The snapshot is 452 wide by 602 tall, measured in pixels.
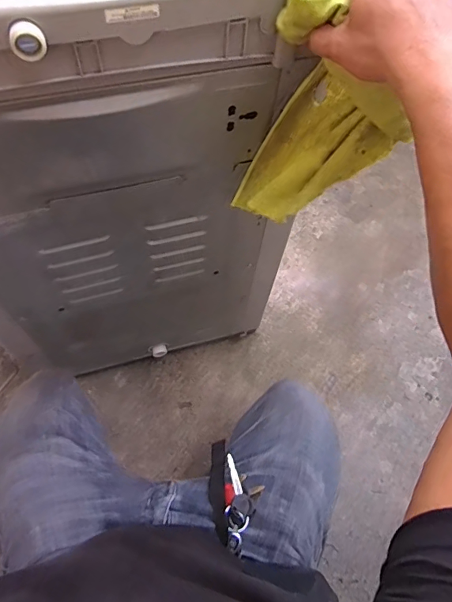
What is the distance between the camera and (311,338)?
45.14 inches

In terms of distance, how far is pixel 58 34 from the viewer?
1.152ft

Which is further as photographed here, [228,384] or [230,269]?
[228,384]

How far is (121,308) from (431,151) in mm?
601

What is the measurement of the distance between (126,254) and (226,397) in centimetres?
52.1

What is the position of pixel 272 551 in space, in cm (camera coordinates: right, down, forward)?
(6.2, 33.6, 58.9)

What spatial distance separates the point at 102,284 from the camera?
70.2 cm

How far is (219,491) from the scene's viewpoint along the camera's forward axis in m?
0.622

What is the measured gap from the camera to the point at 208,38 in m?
0.397

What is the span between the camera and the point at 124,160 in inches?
19.19

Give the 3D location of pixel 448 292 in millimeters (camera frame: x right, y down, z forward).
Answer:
(156, -6, 306)

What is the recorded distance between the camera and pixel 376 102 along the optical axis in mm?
394

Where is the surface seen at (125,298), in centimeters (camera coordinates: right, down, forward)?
(-17.4, -0.5, 76.3)

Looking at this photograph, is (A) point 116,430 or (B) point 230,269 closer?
(B) point 230,269

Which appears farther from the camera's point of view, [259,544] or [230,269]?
[230,269]

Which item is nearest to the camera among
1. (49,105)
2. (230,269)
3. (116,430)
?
(49,105)

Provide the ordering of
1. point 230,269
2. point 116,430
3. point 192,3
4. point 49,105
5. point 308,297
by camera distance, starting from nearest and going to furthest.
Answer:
point 192,3
point 49,105
point 230,269
point 116,430
point 308,297

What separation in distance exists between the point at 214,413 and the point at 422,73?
0.862 m

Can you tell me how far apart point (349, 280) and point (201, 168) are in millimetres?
784

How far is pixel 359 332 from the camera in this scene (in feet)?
3.756

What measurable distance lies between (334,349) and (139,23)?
3.002 ft

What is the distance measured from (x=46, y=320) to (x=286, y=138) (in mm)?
489

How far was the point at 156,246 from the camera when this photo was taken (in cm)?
66.0
